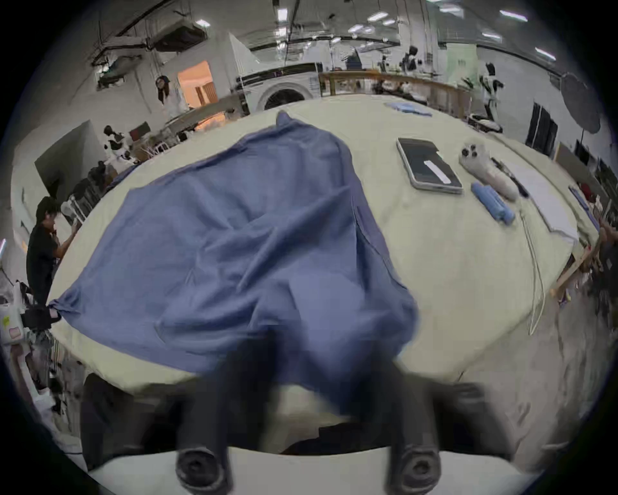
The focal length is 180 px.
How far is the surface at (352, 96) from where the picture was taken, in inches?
Roughly 30.6 inches.
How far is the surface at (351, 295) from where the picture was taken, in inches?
Roughly 4.0 inches.
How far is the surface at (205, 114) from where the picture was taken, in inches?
Roughly 45.2 inches.
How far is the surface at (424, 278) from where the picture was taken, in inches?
Roughly 5.4 inches.
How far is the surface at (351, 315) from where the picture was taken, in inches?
Roughly 3.7 inches.
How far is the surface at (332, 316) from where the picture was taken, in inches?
Roughly 3.7 inches.
